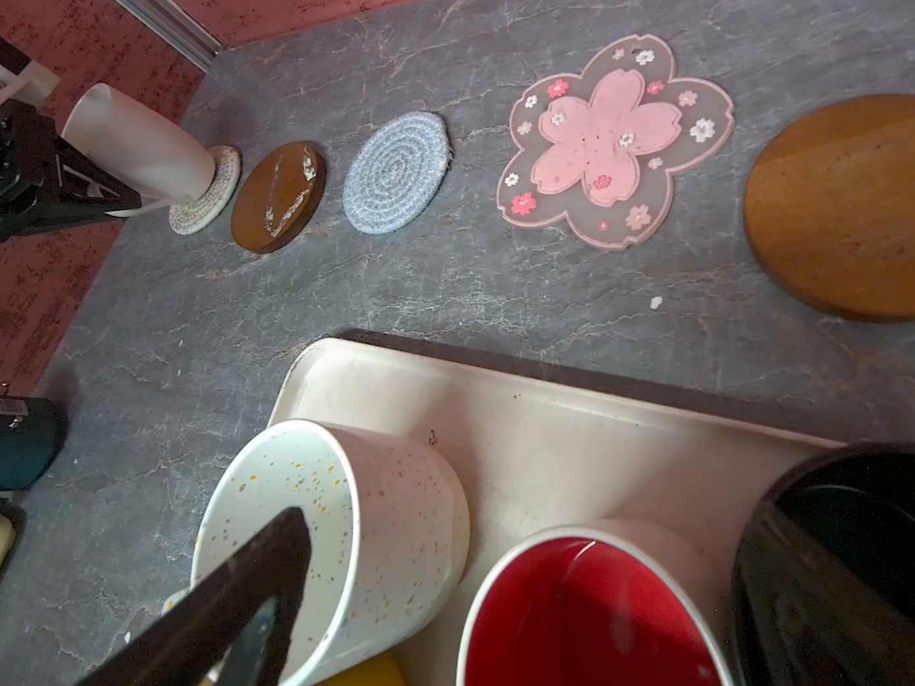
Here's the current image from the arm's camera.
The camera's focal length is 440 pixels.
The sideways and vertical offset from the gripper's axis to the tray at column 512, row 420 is 5 millimeters to the left and 87 millimeters down.
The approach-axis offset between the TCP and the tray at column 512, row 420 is 130 millimeters.
